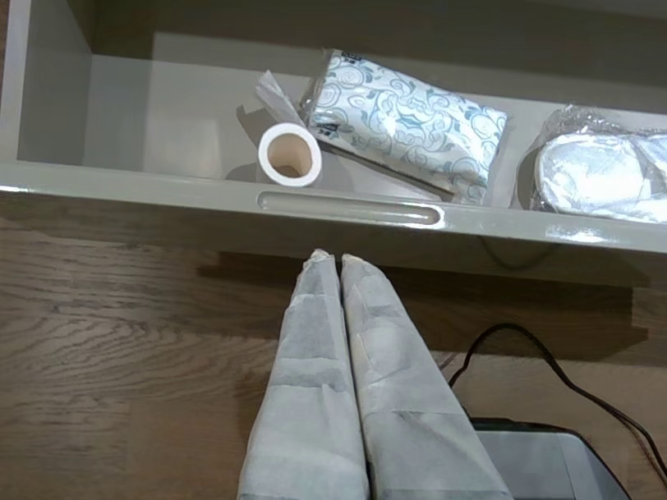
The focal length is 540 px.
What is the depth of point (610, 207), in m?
0.56
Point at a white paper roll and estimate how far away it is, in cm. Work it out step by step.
Position in the image: (287, 153)
Edge pixels: (258, 155), (320, 155)
Apparent size = 320 - 258 = 62 px
True size ≈ 5.5 cm
Distance = focal length * true size / apparent size = 540 * 5.5 / 62 = 47.9 cm
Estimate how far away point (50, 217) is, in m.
0.44
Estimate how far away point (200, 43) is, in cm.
56.9
